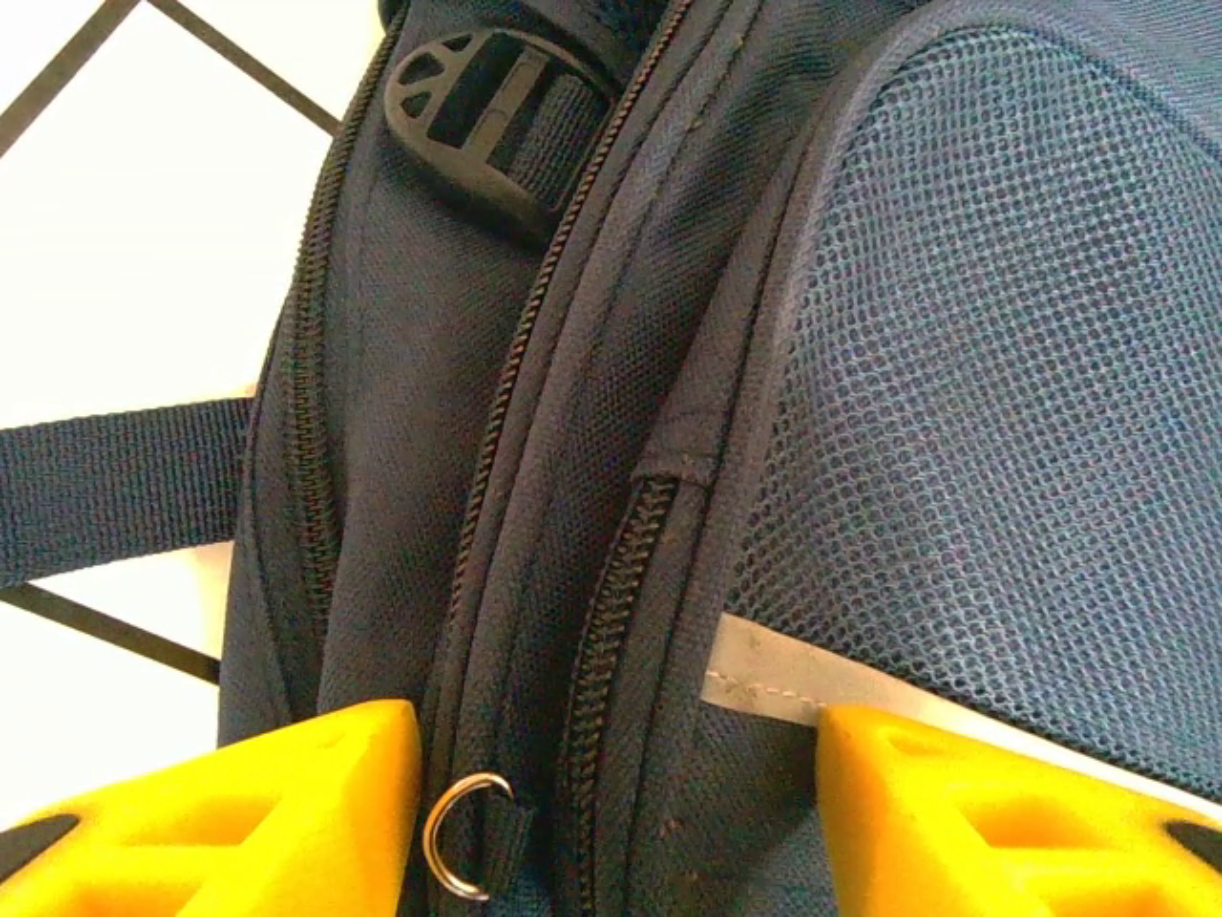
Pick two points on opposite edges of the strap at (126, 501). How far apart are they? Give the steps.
Real size: about 2.4 cm
Opposite edges: (113, 415), (134, 555)
Size in pixels = sqrt((134 - 113)^2 + (555 - 415)^2) = 142 px
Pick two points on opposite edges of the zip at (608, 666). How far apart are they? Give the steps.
Real size: about 4.4 cm
Opposite edges: (571, 859), (644, 482)
Size in pixels = sqrt((644 - 571)^2 + (859 - 482)^2) = 384 px
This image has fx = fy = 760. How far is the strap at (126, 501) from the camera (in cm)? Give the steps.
Depth = focal length * real size / size in pixels = 760 * 2.4 / 142 = 12.8 cm
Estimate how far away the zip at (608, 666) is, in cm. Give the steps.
Depth = focal length * real size / size in pixels = 760 * 4.4 / 384 = 8.7 cm
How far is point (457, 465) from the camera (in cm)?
11.3
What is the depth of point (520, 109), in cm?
12.2
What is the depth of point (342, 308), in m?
0.121
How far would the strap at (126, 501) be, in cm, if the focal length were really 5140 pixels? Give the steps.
Depth = focal length * real size / size in pixels = 5140 * 2.4 / 142 = 86.9 cm
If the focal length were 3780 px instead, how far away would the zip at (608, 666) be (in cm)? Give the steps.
Depth = focal length * real size / size in pixels = 3780 * 4.4 / 384 = 43.3 cm
